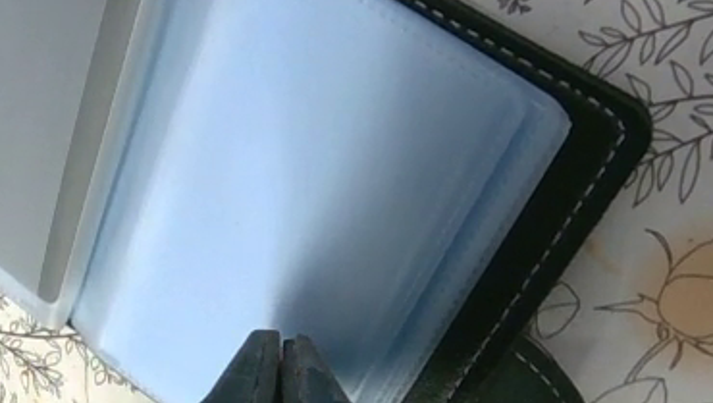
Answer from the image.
Pixel [29, 363] appears at a camera distance of 20.1cm.
Pixel [301, 294] appears at a camera distance of 14.8cm.
The Euclidean distance from pixel [440, 203] to pixel [116, 328] measures 7.9cm.
Looking through the camera, pixel [440, 203] is about 13.4cm away.
Pixel [205, 184] lies at a distance from pixel [588, 64] of about 6.9cm.
distance from pixel [29, 363] to pixel [301, 294] is roughly 9.3cm
Along the camera's viewing axis, pixel [205, 184] is 15.2cm out.
